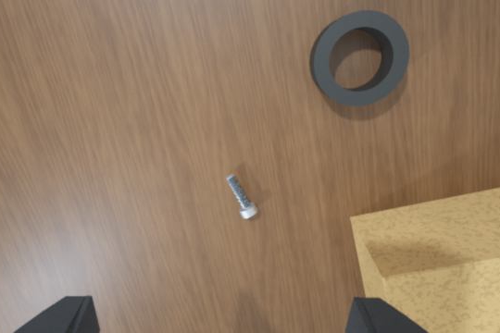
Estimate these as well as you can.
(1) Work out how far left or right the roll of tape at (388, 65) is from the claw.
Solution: right 0.087 m
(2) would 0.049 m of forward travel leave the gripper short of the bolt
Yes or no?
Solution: yes
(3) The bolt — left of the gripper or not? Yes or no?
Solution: no
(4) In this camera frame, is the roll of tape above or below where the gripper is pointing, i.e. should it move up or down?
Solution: up
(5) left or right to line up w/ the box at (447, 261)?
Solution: right
